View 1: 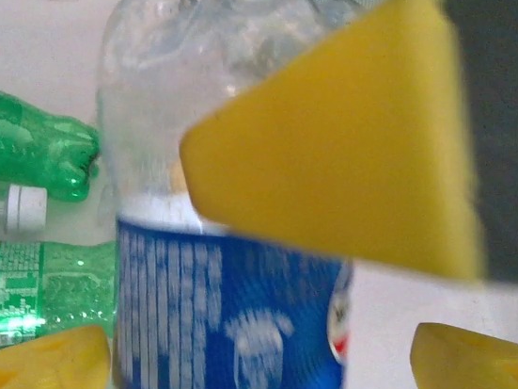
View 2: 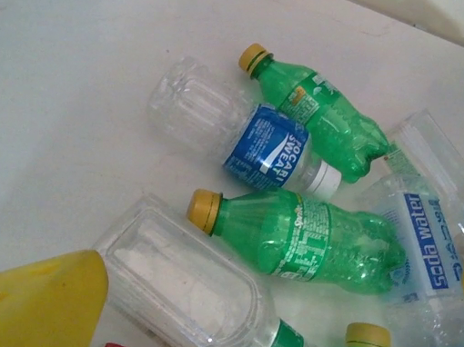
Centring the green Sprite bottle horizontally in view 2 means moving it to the left.
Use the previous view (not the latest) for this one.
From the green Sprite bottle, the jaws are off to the right as seen in the photo.
